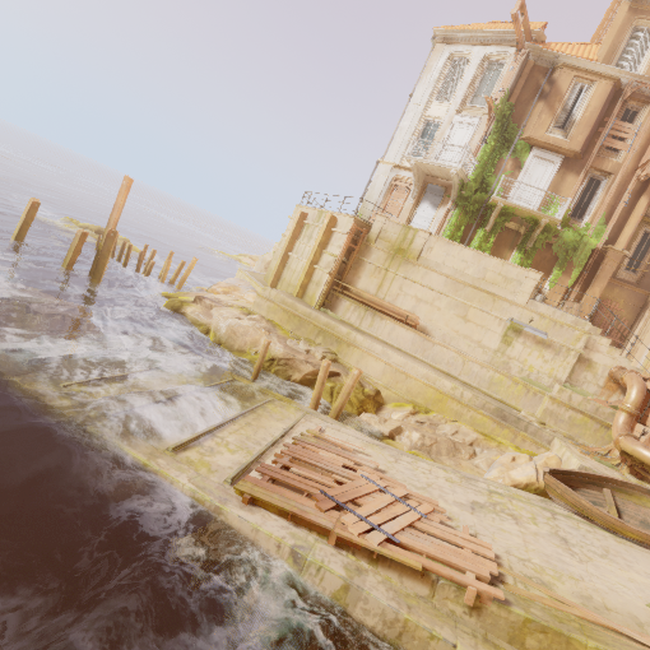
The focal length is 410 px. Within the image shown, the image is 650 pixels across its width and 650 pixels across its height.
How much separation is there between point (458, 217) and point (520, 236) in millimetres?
3558

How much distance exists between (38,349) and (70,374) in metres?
1.44

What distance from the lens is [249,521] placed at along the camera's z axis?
7708mm

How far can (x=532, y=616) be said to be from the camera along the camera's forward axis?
23.4 feet

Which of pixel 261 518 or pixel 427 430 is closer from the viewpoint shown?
pixel 261 518

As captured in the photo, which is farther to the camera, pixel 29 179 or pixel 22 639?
pixel 29 179

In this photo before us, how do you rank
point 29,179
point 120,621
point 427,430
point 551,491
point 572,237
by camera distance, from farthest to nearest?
1. point 29,179
2. point 572,237
3. point 427,430
4. point 551,491
5. point 120,621

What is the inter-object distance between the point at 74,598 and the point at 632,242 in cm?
2810

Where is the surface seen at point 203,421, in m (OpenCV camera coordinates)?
(-3.28, 2.59, 11.00)

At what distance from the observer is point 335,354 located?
1884cm

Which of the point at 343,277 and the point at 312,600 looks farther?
the point at 343,277

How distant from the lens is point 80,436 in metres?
8.63

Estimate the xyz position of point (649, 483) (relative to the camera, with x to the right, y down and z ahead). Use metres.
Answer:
(10.28, 5.02, 13.09)

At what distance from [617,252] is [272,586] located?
74.9 feet

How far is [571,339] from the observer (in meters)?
16.9

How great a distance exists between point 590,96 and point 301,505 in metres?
24.9

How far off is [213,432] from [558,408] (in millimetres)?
13388

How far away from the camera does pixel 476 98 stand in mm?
23991

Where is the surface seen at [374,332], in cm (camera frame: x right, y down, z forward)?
(242, 34, 2014)

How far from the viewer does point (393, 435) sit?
15.7m

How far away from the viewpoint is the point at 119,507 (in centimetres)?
772

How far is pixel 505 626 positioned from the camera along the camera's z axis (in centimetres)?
720

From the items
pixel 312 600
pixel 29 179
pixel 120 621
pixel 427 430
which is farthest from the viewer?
pixel 29 179
